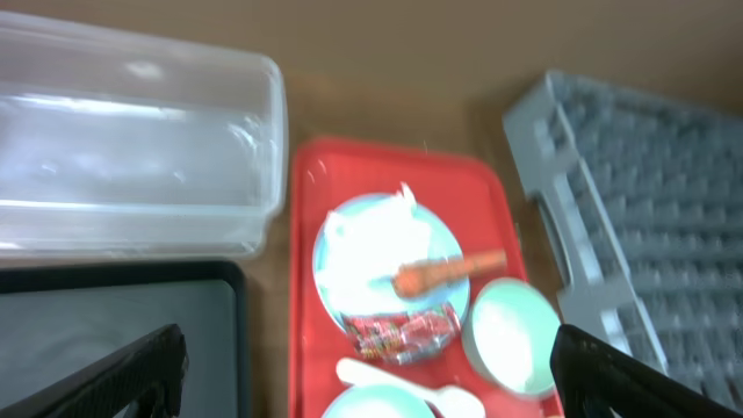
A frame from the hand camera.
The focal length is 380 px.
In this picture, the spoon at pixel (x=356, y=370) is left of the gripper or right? Should be left.
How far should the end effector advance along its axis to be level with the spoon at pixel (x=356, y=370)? About 7.5 inches along the axis.
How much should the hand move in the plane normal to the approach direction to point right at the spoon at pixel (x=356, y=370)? It's 0.6 inches to the left and 9.1 inches down in the gripper's frame.
